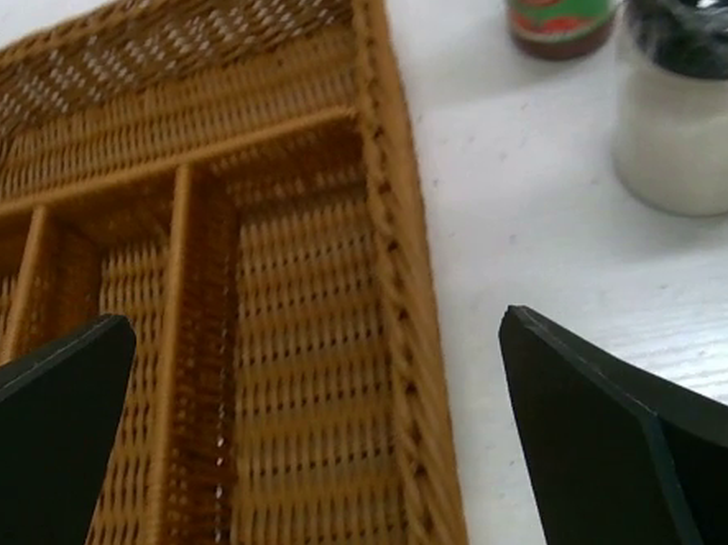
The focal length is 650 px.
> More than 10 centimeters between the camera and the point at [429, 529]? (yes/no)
Yes
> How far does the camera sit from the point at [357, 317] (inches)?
11.5 inches
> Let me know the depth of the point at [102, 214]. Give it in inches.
12.7 inches
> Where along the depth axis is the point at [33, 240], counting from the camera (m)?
0.305 meters
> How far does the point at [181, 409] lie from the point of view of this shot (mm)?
251 millimeters
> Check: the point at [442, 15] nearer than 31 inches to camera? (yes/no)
Yes
